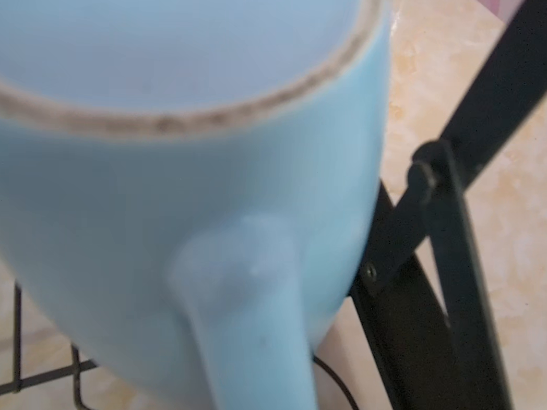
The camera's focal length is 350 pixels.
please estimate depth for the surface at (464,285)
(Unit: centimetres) I'd say 6.8 cm.
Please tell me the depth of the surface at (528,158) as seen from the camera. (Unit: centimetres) Approximately 22.2 cm.
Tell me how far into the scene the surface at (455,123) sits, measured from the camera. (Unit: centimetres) It's roughly 6.5 cm from the lens.
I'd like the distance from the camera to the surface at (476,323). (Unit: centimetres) The camera is 6.7 cm from the surface at (476,323).
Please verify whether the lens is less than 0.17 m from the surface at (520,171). no
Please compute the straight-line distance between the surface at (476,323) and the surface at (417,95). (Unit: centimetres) They're about 20.8 cm apart.
